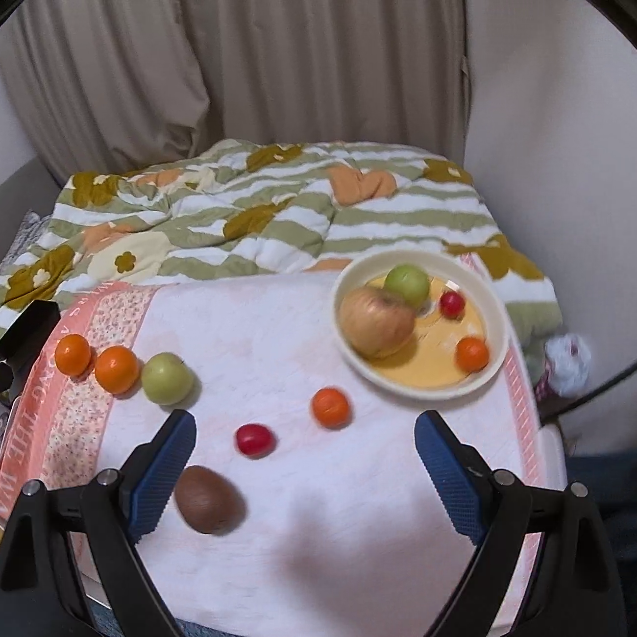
So how far away from us is the bowl in this picture (centimeters)?
Answer:
Approximately 34.5 centimeters
What's the z-distance of the red fruit at [254, 439] from the camera (centimeters)?
Answer:
Approximately 24.7 centimeters
Width of the red fruit at [254, 439] please. Answer in centimeters.
Answer:
Approximately 3.4 centimeters
